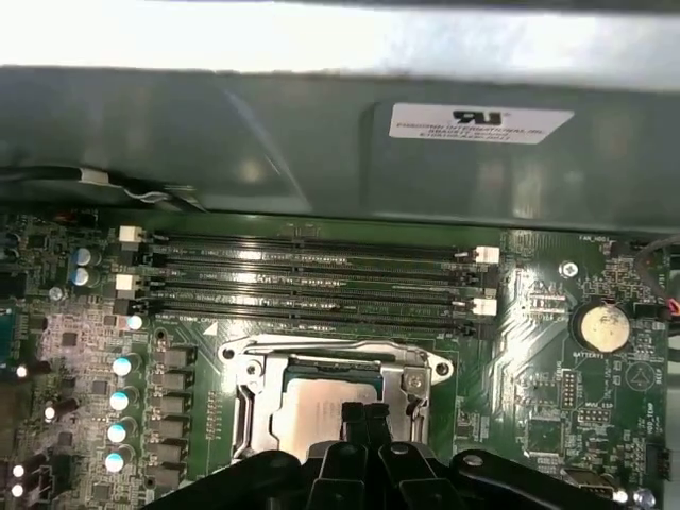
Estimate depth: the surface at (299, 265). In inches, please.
7.3
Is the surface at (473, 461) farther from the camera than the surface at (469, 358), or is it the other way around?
surface at (469, 358)
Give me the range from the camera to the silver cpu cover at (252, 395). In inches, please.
7.2
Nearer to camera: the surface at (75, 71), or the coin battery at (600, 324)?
surface at (75, 71)
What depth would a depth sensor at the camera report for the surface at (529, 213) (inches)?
6.1
